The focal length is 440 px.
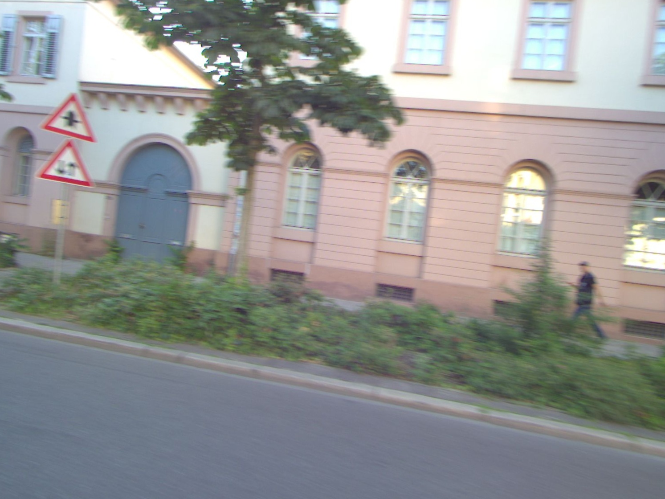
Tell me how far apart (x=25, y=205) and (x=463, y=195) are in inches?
553

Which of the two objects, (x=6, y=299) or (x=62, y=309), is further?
(x=6, y=299)

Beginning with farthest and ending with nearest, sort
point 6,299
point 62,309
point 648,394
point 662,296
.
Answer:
1. point 662,296
2. point 6,299
3. point 62,309
4. point 648,394

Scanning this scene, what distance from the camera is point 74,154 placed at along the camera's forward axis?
24.4ft

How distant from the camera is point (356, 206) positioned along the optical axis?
12.2 meters

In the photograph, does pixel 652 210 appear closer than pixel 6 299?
No

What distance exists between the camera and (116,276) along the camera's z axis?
7.87 metres

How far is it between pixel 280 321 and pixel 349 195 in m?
6.51

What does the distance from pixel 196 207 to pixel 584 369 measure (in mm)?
11383

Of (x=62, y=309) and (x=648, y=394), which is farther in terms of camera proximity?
(x=62, y=309)

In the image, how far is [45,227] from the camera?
14.3 metres

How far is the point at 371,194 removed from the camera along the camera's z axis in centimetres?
1214

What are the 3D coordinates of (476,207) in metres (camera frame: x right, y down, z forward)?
(3.79, -1.07, 11.52)

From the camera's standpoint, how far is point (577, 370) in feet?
17.8

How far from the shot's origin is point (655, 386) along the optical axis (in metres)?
5.57

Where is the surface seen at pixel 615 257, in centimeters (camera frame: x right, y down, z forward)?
(703, 20, 1079)

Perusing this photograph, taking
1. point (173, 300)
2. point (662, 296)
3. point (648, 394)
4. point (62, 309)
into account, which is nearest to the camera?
point (648, 394)

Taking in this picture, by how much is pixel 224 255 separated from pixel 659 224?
38.2 ft

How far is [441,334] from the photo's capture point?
650cm

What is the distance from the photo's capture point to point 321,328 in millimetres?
6747

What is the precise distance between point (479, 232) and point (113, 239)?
447 inches

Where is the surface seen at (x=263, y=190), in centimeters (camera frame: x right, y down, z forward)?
(-199, -163, 1280)

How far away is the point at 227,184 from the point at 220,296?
25.1 feet
